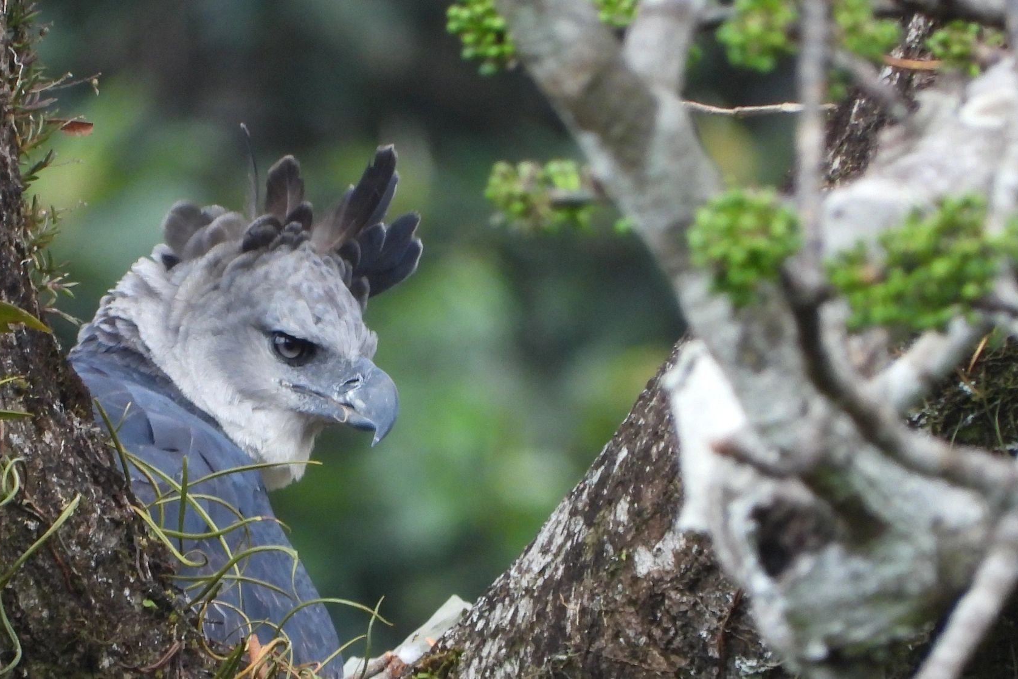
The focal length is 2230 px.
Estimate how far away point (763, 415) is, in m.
1.07
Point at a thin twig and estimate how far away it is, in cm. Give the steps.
Pixel: (885, 419)
Endpoints: (787, 295), (996, 496)
Span in the image = sqrt((996 - 787)^2 + (496 - 295)^2) = 290 px
Real span: about 13.7 cm
Distance from the camera = focal length * real span / span in the image = 2230 * 13.7 / 290 = 105.3 cm
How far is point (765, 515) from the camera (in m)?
1.12
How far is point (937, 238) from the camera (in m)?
1.00
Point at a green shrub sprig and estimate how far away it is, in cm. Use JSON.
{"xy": [926, 266], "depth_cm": 99.8}
